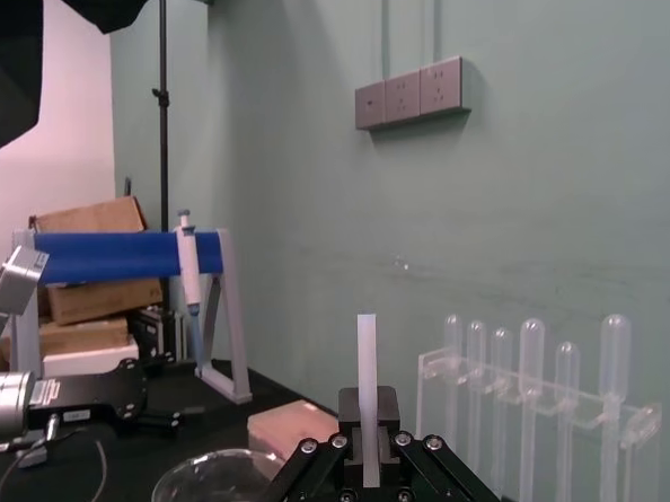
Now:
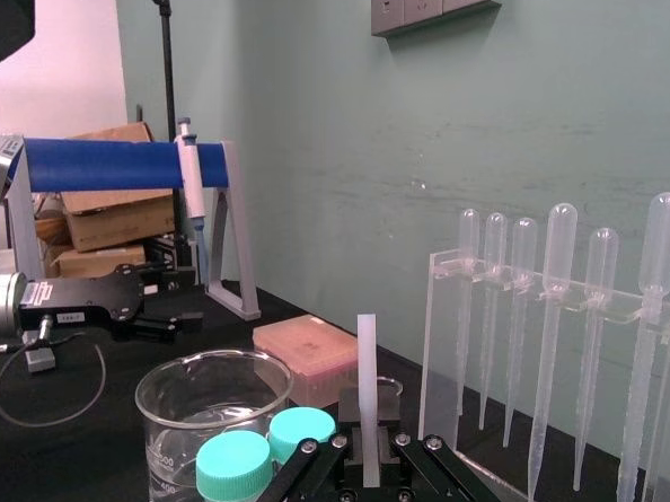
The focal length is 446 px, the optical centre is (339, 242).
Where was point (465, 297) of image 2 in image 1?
[451, 394]
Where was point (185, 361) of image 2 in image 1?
[194, 462]
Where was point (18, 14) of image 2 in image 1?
[25, 103]
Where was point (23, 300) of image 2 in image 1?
[31, 400]
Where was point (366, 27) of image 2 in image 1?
[350, 121]
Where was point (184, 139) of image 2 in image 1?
[183, 230]
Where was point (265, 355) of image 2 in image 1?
[270, 455]
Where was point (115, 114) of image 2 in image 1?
[104, 187]
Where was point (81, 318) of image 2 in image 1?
[87, 416]
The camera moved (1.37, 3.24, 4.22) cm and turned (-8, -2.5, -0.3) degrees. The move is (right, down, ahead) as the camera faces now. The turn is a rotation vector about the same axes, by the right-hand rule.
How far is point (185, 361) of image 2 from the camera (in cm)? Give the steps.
Match in image 1: (194, 462)
Lens distortion: small
Without the rotation = (194, 462) rotated by (8, 2.5, 0.3) degrees = (222, 386)
Parallax in x = 222 − 185 = 37 px
Pixels from centre = 222 − 339 = -117 px
Depth = (focal length × move right − pixels from centre × move ahead) / parallax = (446 × 1.37 − (-117) × 4.22) / 37 = (611.02 − (-493.74)) / 37 = 1104.76 / 37 = 29.9 cm
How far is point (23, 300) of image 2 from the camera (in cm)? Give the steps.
Match in image 1: (31, 400)
Lens distortion: small
Without the rotation = (31, 400) rotated by (8, 2.5, 0.3) degrees = (69, 328)
Parallax in x = 69 − 23 = 46 px
Pixels from centre = 69 − 339 = -270 px
Depth = (focal length × move right − pixels from centre × move ahead) / parallax = (446 × 1.37 − (-270) × 4.22) / 46 = (611.02 − (-1139.4)) / 46 = 1750.42 / 46 = 38.1 cm
